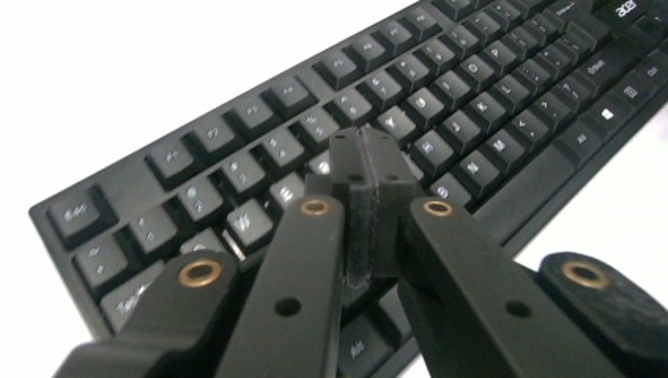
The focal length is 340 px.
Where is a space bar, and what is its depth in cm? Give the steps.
Position in the image: (506, 211)
Edge pixels: (512, 180), (539, 206)
Apparent size = √((539 − 512)² + (206 − 180)²) = 37 px
Physical size ≈ 1.5 cm
Distance = focal length × physical size / apparent size = 340 × 1.5 / 37 = 13.8 cm
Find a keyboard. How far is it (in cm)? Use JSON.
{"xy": [511, 87], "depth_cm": 16.6}
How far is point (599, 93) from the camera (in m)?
0.176
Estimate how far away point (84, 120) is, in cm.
16.0
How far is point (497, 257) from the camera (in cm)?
6.4
